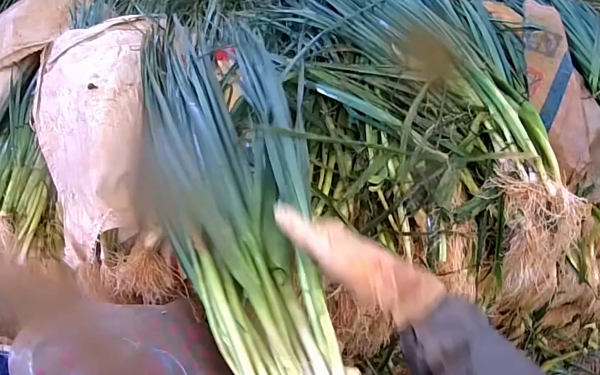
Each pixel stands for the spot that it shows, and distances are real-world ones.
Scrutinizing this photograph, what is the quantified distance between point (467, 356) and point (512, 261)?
27.0 centimetres

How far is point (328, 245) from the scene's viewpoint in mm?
383

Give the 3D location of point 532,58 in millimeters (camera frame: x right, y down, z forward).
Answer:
(475, -279, 691)

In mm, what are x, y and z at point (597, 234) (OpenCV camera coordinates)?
(574, 66, 608)

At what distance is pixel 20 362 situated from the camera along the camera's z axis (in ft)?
0.933

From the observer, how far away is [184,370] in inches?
13.78

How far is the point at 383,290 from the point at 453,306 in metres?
0.070

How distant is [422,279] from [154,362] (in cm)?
26.7

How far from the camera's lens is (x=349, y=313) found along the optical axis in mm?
526

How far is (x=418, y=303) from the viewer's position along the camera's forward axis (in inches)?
13.99

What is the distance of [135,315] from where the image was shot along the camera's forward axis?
362 millimetres

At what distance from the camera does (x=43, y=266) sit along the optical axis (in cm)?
55.5

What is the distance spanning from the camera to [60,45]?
0.686 m

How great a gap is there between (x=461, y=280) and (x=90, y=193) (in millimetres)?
542

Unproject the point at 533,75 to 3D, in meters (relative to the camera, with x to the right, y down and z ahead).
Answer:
(0.456, -0.232, 0.668)

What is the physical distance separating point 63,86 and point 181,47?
0.241 m

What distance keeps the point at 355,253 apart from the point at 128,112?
44.0 centimetres

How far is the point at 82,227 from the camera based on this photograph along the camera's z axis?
50.0 centimetres
